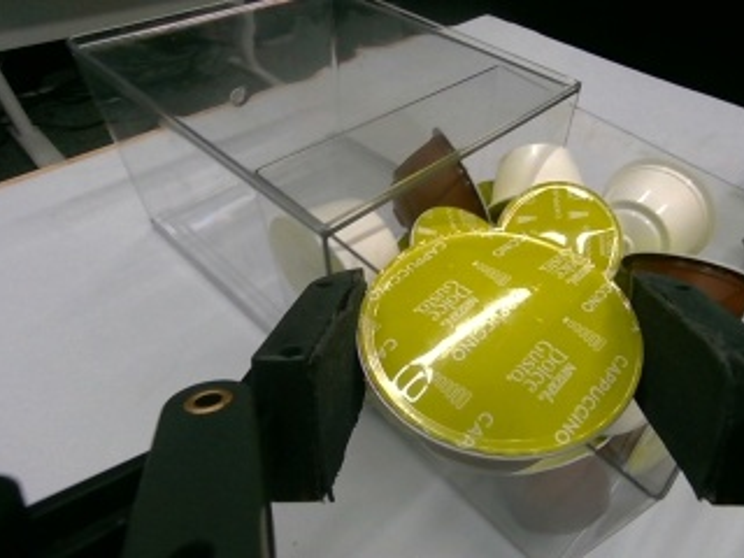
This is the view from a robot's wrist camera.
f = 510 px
Query: Report the depth value at the yellow-green foil lid at 498,335. Answer in cm. Digits only.
Result: 9.4
Query: Before I pick it up, is the yellow-green foil lid at 498,335 wider than 3 cm? Answer yes or no.
Result: yes
